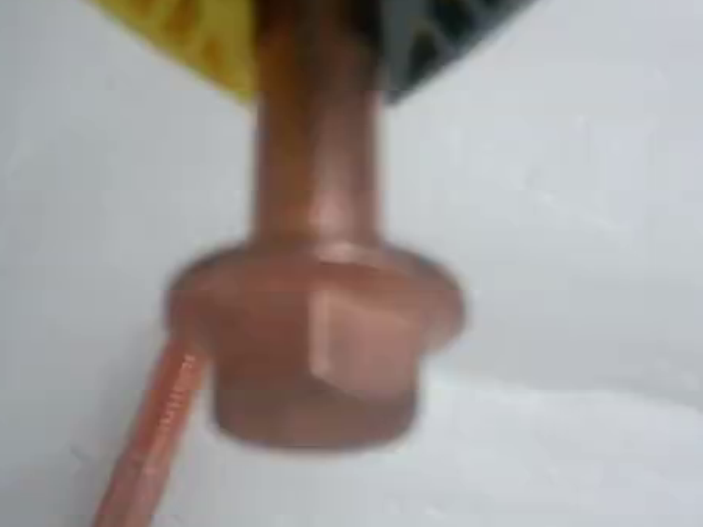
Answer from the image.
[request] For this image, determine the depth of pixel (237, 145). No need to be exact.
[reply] 0.28 metres
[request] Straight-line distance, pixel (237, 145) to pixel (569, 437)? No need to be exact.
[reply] 0.16 metres
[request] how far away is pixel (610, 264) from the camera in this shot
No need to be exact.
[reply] 0.27 metres
